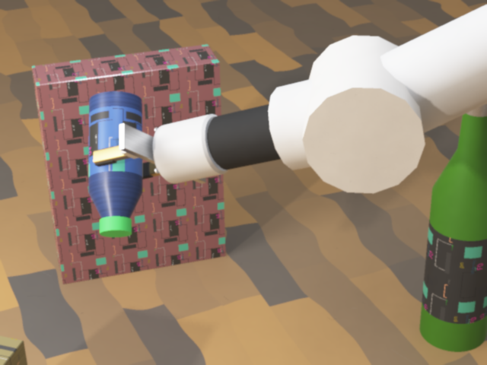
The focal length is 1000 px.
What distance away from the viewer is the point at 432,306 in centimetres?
111.1

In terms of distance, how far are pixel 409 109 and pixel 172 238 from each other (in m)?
0.544

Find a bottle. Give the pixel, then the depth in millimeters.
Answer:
(458, 245), 1053 millimeters

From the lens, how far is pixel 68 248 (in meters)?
1.222

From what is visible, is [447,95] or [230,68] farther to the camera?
[230,68]

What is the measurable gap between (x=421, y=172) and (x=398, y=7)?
685mm

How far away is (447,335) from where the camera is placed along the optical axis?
1116 mm

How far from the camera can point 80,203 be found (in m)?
1.196

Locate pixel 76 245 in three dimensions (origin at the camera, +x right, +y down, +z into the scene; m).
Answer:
(-0.204, 0.077, 1.223)

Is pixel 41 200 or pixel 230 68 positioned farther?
pixel 230 68

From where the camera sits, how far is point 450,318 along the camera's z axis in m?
1.103

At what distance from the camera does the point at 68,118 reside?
1.138 meters

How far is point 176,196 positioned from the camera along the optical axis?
48.36 inches

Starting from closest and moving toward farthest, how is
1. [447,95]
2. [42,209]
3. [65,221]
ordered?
[447,95]
[65,221]
[42,209]

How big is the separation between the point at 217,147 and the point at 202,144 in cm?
1.4

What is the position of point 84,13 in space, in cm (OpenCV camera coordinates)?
(-32.7, -34.9, 205.9)

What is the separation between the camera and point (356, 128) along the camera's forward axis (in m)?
0.788

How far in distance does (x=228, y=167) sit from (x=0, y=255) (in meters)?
0.524
